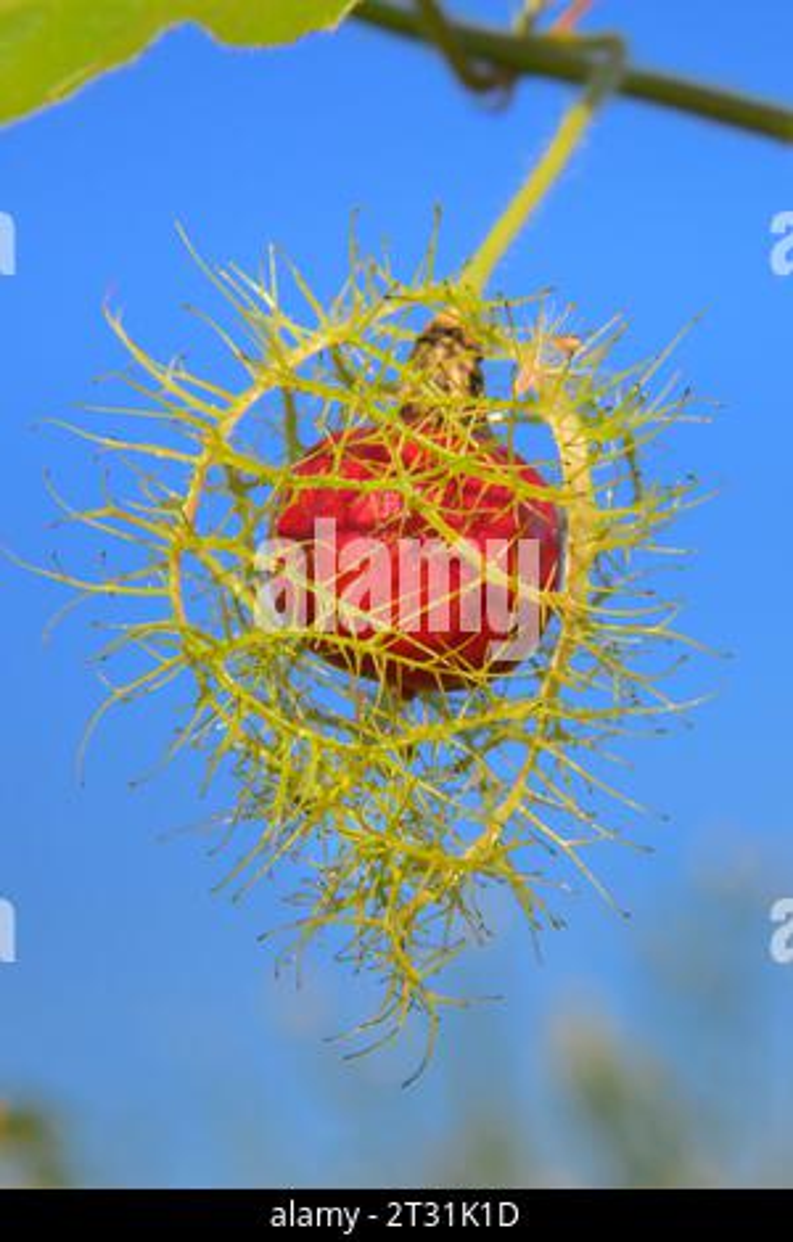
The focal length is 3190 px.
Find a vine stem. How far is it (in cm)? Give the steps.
Position in the image: (545, 170)
Edges: (469, 289), (622, 46)
Apparent size = sqrt((622 - 469)^2 + (289 - 46)^2) = 287 px
True size ≈ 1.9 cm
Distance from the camera = focal length * true size / apparent size = 3190 * 1.9 / 287 = 21.1 cm
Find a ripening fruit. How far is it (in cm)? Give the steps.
Position in the image: (421, 535)
Edges: (405, 696), (440, 318)
Apparent size = sqrt((440 - 405)^2 + (696 - 318)^2) = 380 px
True size ≈ 2.5 cm
Distance from the camera = focal length * true size / apparent size = 3190 * 2.5 / 380 = 21.0 cm
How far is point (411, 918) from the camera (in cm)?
21.2
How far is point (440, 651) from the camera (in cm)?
20.8
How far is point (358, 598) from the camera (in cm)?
20.5
